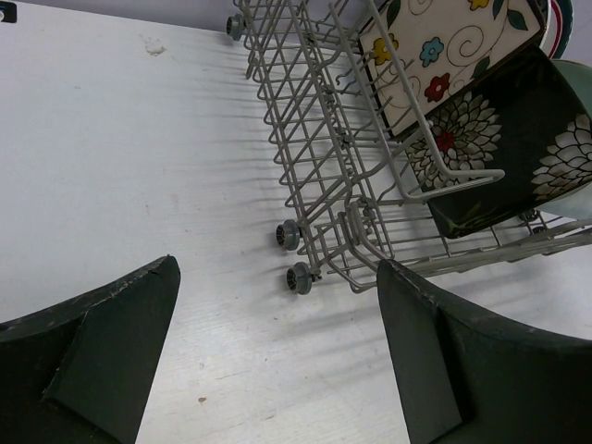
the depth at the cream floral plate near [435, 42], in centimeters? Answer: 47.5 centimeters from the camera.
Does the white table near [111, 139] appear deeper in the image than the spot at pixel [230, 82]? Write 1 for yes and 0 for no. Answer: 0
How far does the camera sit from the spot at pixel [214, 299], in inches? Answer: Maybe 14.7 inches.
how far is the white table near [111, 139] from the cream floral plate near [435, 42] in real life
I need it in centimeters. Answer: approx 42.4 centimeters
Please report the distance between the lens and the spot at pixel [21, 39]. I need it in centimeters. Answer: That's 41.4 centimeters.
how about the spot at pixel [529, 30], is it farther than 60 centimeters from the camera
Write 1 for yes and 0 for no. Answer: 0
